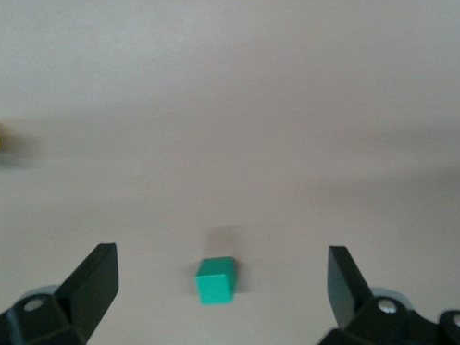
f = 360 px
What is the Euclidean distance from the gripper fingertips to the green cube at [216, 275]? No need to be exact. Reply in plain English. The gap from the gripper tips to the green cube at [216, 275] is around 40 centimetres.
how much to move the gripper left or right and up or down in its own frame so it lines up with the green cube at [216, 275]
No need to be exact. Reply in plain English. To center the green cube at [216, 275] on the tool axis, the gripper moves 4 centimetres left and 20 centimetres down.
